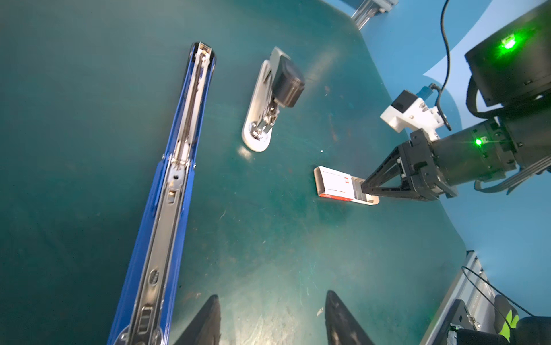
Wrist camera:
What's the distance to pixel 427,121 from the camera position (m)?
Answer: 0.26m
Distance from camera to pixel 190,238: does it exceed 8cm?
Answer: yes
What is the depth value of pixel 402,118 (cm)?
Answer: 27cm
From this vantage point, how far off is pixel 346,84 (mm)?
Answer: 429mm
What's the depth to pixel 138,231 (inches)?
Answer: 6in
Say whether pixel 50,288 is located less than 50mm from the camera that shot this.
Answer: no
